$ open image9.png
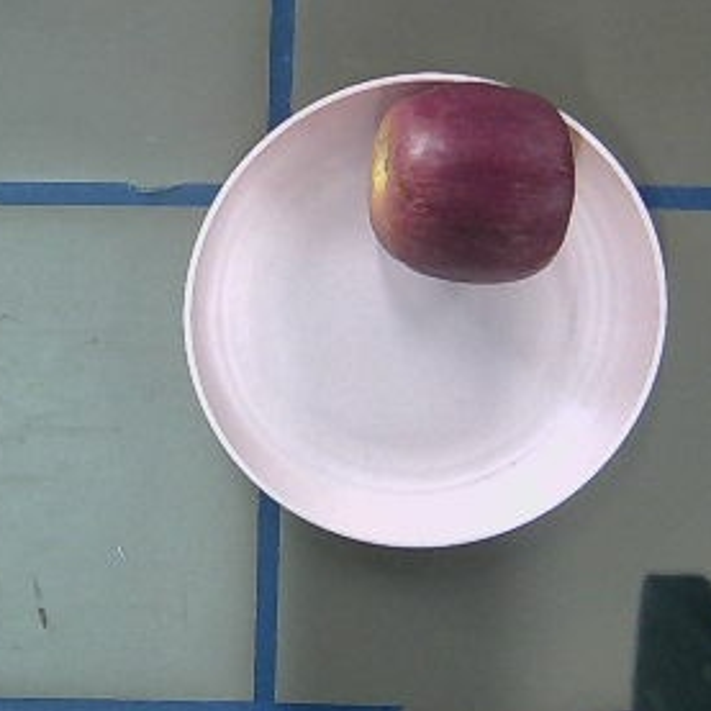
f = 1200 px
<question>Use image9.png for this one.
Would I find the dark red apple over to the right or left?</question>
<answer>right</answer>
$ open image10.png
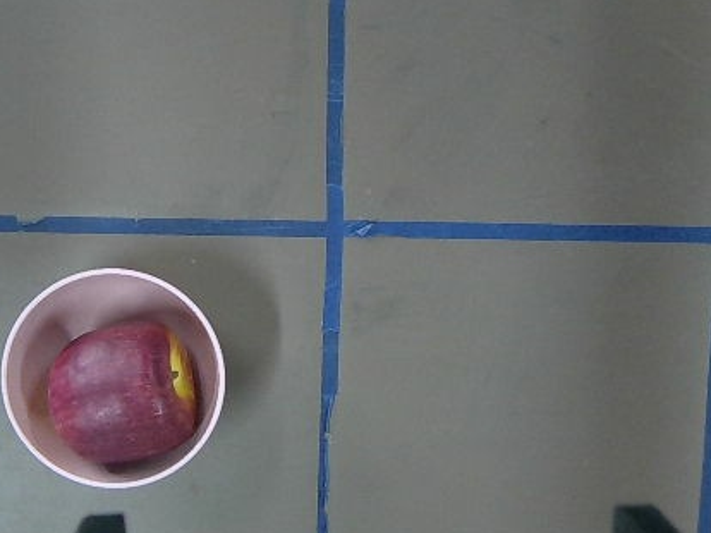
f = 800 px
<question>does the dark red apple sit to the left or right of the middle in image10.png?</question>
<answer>left</answer>
